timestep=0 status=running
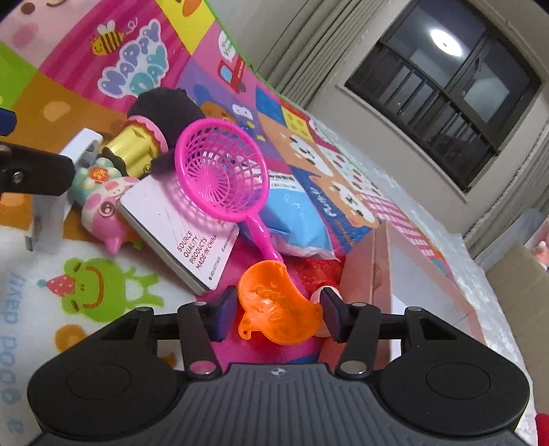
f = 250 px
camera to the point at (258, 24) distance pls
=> 1124 mm
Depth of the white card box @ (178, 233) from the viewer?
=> 151 mm
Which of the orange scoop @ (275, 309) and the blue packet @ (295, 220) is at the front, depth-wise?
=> The orange scoop
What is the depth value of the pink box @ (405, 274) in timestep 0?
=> 277 mm
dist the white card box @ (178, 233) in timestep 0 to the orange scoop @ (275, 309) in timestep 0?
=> 74 mm
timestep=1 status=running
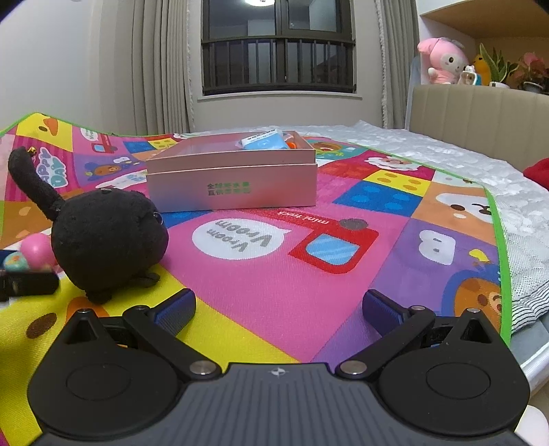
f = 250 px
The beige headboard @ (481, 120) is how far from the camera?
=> 801 mm
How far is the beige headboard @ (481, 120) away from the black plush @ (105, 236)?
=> 1324 mm
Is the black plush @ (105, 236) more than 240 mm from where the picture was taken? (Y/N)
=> N
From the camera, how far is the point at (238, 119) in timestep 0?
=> 436 mm
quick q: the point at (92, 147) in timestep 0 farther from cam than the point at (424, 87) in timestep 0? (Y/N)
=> N
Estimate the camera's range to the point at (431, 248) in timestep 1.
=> 188 mm
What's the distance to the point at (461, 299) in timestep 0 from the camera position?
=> 265 mm
